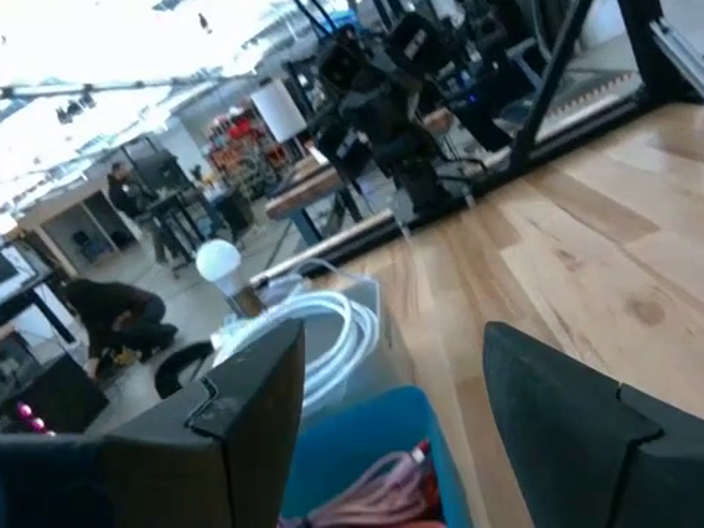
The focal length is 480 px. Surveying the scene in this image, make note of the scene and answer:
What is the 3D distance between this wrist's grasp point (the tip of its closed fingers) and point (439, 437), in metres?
0.185

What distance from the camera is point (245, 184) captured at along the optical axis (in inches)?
219.38

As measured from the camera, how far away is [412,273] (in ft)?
2.098

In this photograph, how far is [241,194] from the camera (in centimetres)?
562.1

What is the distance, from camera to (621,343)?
34.4 centimetres

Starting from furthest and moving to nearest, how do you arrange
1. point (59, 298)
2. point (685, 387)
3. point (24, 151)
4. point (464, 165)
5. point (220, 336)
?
point (24, 151)
point (59, 298)
point (464, 165)
point (220, 336)
point (685, 387)

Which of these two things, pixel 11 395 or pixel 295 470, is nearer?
pixel 295 470

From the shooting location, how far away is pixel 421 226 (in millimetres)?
781

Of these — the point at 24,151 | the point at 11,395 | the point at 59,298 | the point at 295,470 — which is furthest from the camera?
the point at 24,151

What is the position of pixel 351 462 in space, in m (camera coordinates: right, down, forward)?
(0.000, 0.137, 0.326)

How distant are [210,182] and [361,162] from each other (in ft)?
17.217

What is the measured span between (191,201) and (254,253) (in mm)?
929

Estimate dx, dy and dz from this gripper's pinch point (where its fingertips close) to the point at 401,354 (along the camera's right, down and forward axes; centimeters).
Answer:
(3.2, 6.0, 31.1)

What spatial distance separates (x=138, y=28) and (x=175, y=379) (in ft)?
18.015

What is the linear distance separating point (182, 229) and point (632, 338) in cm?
569.2

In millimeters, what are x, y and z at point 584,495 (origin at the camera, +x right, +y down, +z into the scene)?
(34, 34, 68)

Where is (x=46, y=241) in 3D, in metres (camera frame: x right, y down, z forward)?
(-3.258, -0.243, 5.059)

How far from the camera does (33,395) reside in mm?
3394

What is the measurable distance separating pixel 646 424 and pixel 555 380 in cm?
1.6

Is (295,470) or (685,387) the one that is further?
(295,470)

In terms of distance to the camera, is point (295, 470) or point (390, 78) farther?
point (390, 78)

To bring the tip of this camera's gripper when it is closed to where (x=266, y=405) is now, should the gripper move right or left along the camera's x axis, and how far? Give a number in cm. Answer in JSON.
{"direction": "left", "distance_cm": 2.4}

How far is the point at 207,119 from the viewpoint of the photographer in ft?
17.696

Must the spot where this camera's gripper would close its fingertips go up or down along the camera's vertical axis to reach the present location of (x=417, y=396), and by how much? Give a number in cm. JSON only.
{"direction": "down", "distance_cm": 6.4}

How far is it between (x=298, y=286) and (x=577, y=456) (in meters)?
0.720

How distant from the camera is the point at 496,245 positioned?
1.923 ft

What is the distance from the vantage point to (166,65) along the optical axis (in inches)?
206.30
